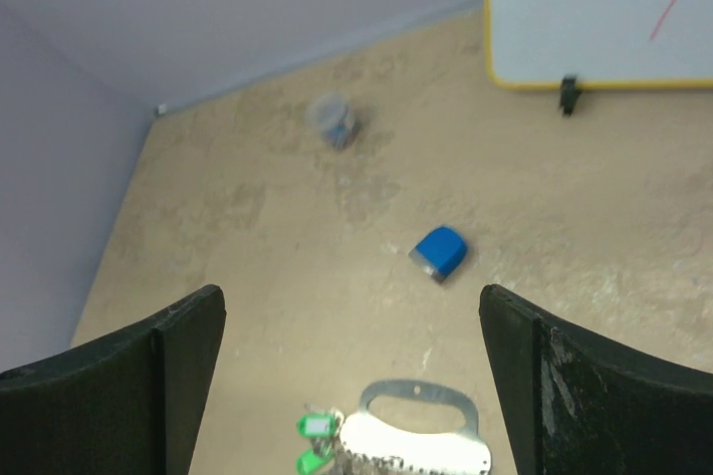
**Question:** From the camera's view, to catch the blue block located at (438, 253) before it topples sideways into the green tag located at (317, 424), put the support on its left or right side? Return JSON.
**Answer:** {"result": "left"}

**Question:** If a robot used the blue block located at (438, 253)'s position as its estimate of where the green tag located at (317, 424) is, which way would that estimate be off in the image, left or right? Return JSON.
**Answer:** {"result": "right"}

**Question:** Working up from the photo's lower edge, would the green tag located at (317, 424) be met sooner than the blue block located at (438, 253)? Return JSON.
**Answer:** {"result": "yes"}

